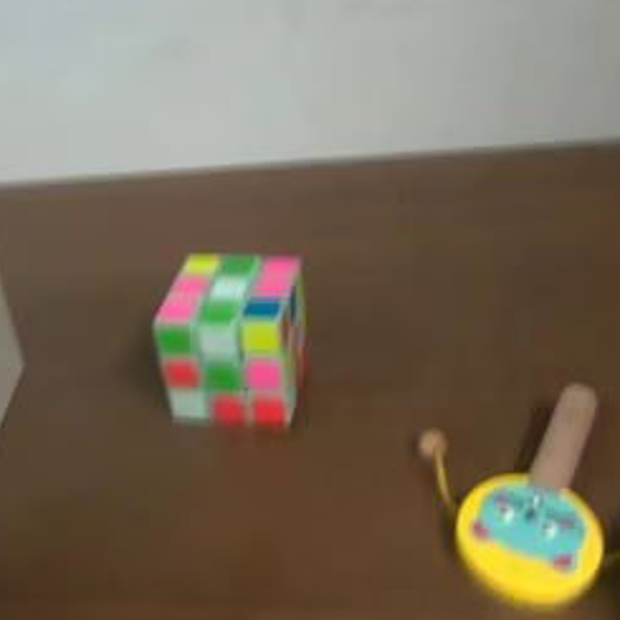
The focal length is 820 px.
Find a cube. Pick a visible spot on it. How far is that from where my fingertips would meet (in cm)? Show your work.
Where the fingertips would meet: pixel (221, 513), depth ≈ 9.5 cm
Cube: pixel (234, 325), depth ≈ 35.5 cm
Ahead = object depth - fingertip depth = 35.5 - 9.5 = 26.0 cm
Right of the fingertips ≈ 0.5 cm
Down from the fingertips ≈ 1.4 cm
Total distance = √(ahead² + right² + down²) = √(26.0² + 0.5² + 1.4²) = 26.0 cm
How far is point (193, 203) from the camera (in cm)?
59.0
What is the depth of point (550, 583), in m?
0.276
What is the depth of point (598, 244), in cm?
48.8
